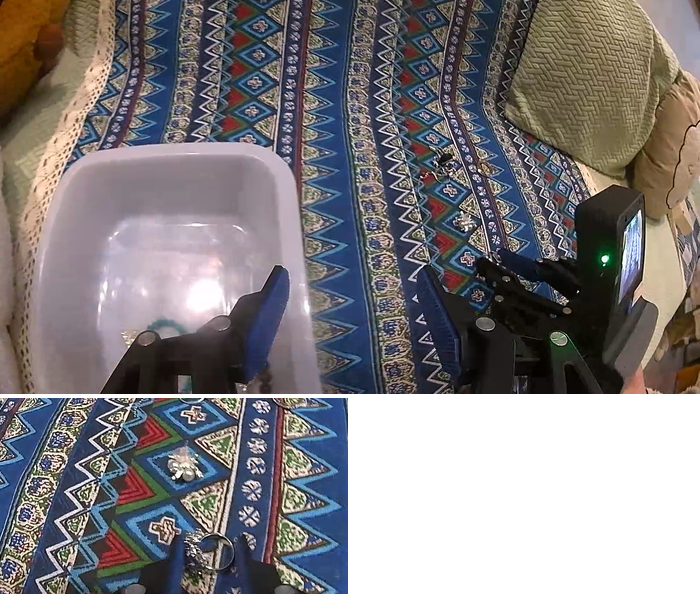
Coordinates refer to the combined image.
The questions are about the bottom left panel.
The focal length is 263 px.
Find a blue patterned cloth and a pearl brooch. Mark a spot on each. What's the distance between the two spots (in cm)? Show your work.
Blue patterned cloth: pixel (315, 456), depth ~ 14.7 cm
Pearl brooch: pixel (184, 466), depth ~ 14.4 cm
Gap across the image ~ 7.7 cm
Depth gap = 14.7 - 14.4 = 0.3 cm
Distance = sqrt(gap across the image**2 + depth gap**2) = sqrt(7.7**2 + 0.3**2) = 7.7 cm
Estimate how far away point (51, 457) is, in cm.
15.0
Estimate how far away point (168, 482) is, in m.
0.14
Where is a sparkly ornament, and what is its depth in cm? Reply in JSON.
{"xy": [211, 550], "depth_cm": 12.4}
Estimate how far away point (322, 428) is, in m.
0.16
